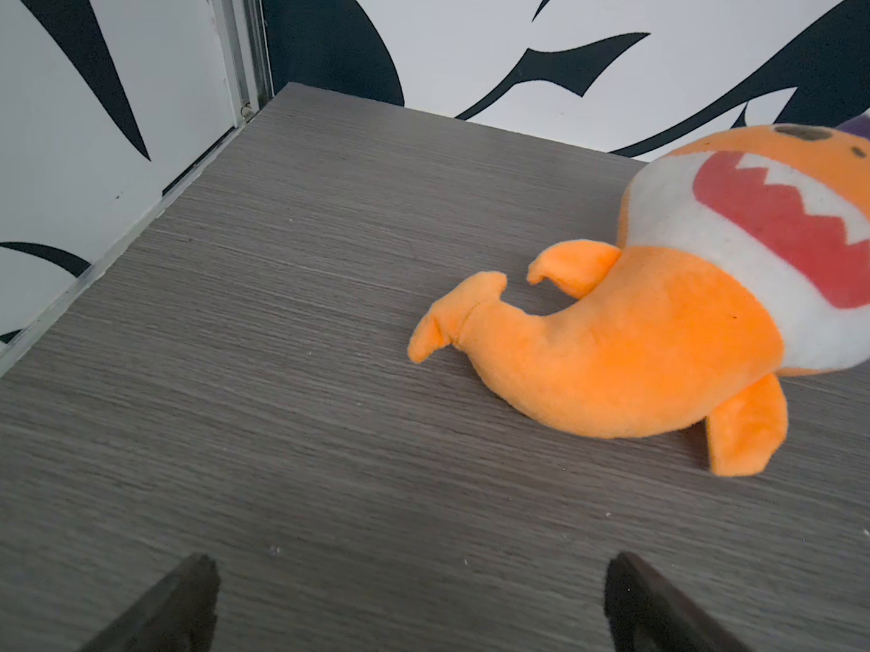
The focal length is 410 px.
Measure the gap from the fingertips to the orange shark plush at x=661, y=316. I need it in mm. 138
